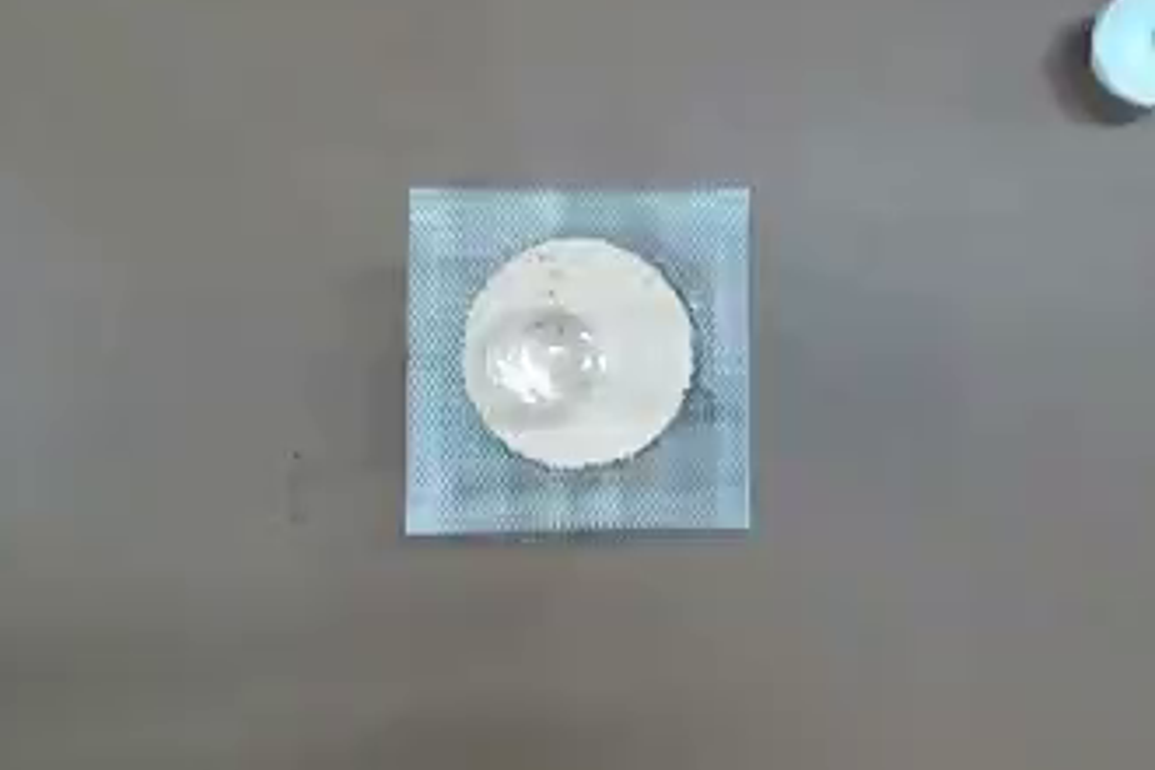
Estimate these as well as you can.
Verify: width of the round tan disc > 0.1 m? True or false?
false
